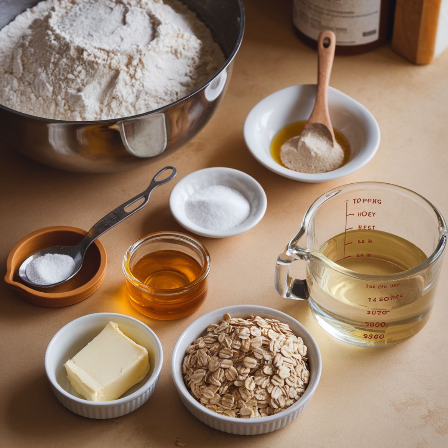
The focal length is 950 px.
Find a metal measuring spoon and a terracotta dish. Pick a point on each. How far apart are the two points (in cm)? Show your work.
Metal measuring spoon: pixel (95, 232), depth ≈ 78.2 cm
Terracotta dish: pixel (67, 287), depth ≈ 77.4 cm
Difference in the image plane ≈ 5.0 cm
Depth difference = 78.2 - 77.4 = 0.8 cm
Total distance = √(difference in the image plane² + depth difference²) = √(5.0² + 0.8²) = 5.1 cm
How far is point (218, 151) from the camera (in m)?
0.886
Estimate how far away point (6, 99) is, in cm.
78.9
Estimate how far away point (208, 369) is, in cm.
68.9
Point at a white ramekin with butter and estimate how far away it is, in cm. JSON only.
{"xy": [105, 378], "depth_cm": 68.8}
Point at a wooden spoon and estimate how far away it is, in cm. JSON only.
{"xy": [322, 86], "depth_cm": 87.9}
